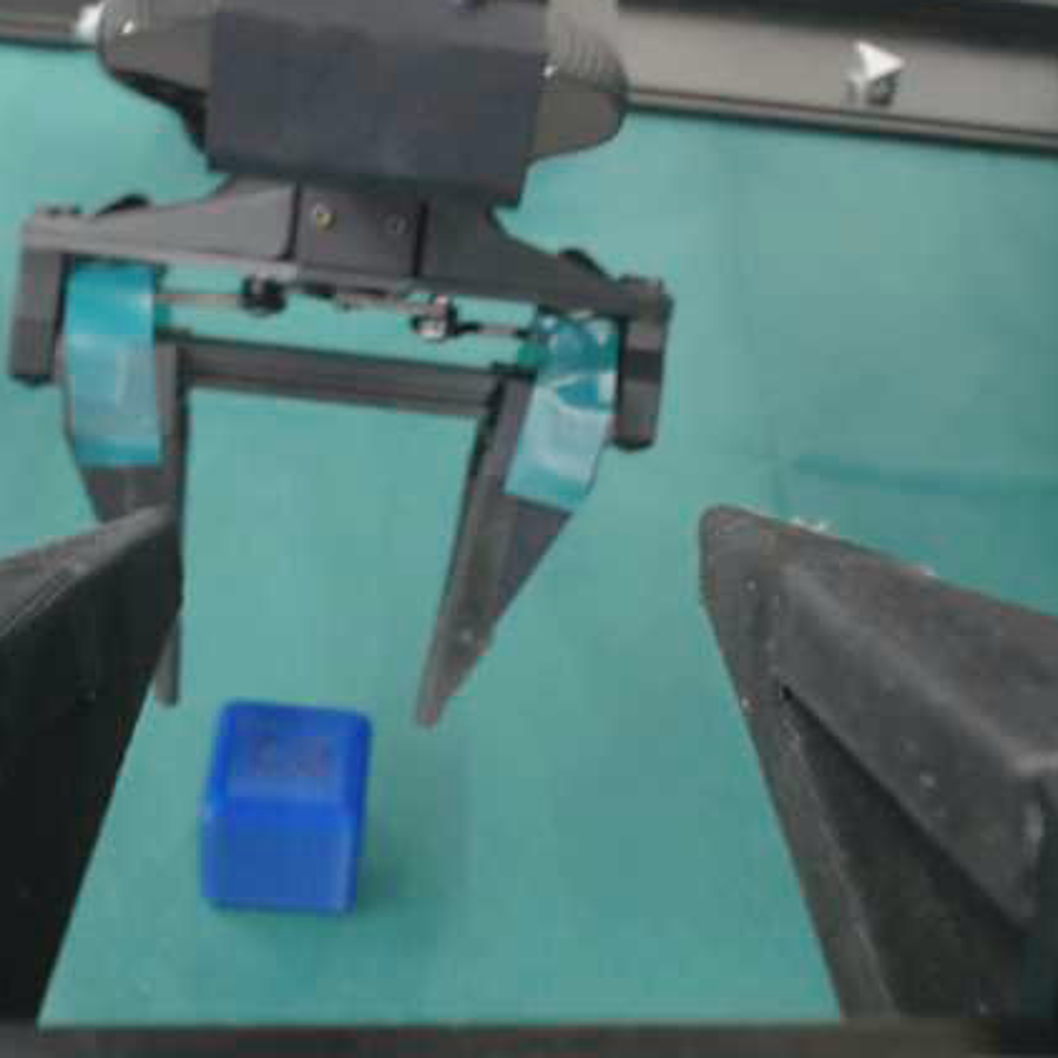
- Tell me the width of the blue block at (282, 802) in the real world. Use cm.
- The breadth of the blue block at (282, 802) is about 3.9 centimeters.
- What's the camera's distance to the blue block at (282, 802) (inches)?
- The range from the camera to the blue block at (282, 802) is 15.4 inches.
